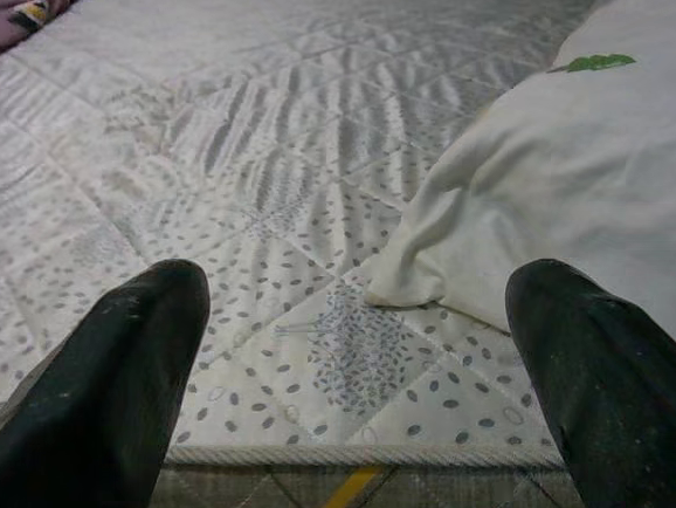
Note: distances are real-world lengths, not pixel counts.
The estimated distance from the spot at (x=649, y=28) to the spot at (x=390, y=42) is 0.484 m.
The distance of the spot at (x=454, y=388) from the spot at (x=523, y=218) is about 0.119 m.
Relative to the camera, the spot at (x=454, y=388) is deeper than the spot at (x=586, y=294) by 0.210 m.
